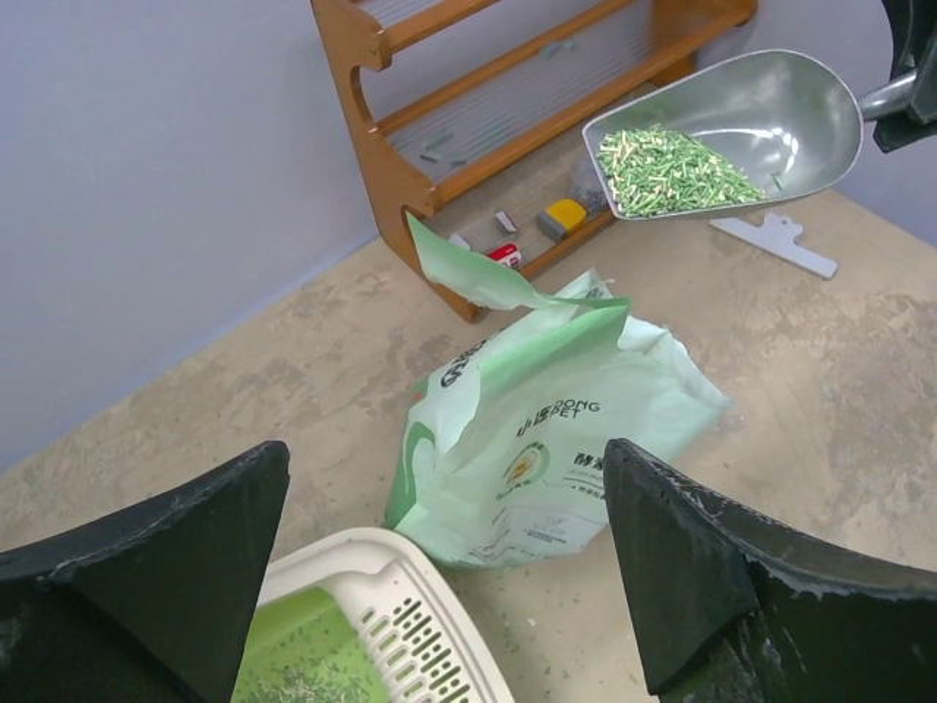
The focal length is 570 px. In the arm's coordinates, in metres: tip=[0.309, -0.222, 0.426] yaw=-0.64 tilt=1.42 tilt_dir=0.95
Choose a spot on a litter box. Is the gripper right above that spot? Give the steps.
Litter box: at (359, 623)
Going straight down, the gripper lands at: (511, 647)
Offset right in the picture ≈ -0.112 m
Offset up in the picture ≈ 0.009 m
Picture right, in the arm's axes = (cos(yaw), sin(yaw)) = (cos(-0.64), sin(-0.64)) = (0.802, -0.597)
Picture up, in the arm's axes = (-sin(yaw), cos(yaw)) = (0.597, 0.802)
Move = offset right * picture right + offset up * picture up = -0.112 * (0.802, -0.597) + 0.009 * (0.597, 0.802) = (-0.084, 0.074) m
Target = tip + move = (0.309, -0.222) + (-0.084, 0.074) = (0.225, -0.148) m
Distance to move = sqrt((-0.084)^2 + 0.074^2) = 0.112 m
Lined up (within 0.02 m)? 0.112 >= 0.02, so no
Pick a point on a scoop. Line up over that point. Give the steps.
Scoop: at (772, 109)
Going straight down, the gripper lands at: (511, 647)
Offset right in the picture ≈ 0.164 m
Offset up in the picture ≈ 0.214 m
Picture right, in the arm's axes = (cos(yaw), sin(yaw)) = (cos(-0.64), sin(-0.64)) = (0.802, -0.597)
Picture up, in the arm's axes = (-sin(yaw), cos(yaw)) = (0.597, 0.802)
Move = offset right * picture right + offset up * picture up = 0.164 * (0.802, -0.597) + 0.214 * (0.597, 0.802) = (0.259, 0.074) m
Target = tip + move = (0.309, -0.222) + (0.259, 0.074) = (0.568, -0.148) m
Distance to move = sqrt(0.259^2 + 0.074^2) = 0.269 m
Lined up to begin with (within 0.02 m)? 0.269 >= 0.02, so no
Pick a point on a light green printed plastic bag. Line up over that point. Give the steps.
Light green printed plastic bag: at (513, 423)
Going straight down, the gripper lands at: (511, 647)
Offset right in the picture ≈ 0.015 m
Offset up in the picture ≈ 0.089 m
Picture right, in the arm's axes = (cos(yaw), sin(yaw)) = (cos(-0.64), sin(-0.64)) = (0.802, -0.597)
Picture up, in the arm's axes = (-sin(yaw), cos(yaw)) = (0.597, 0.802)
Move = offset right * picture right + offset up * picture up = 0.015 * (0.802, -0.597) + 0.089 * (0.597, 0.802) = (0.065, 0.062) m
Target = tip + move = (0.309, -0.222) + (0.065, 0.062) = (0.374, -0.160) m
Distance to move = sqrt(0.065^2 + 0.062^2) = 0.090 m
Lined up to begin with (within 0.02 m)? 0.090 >= 0.02, so no
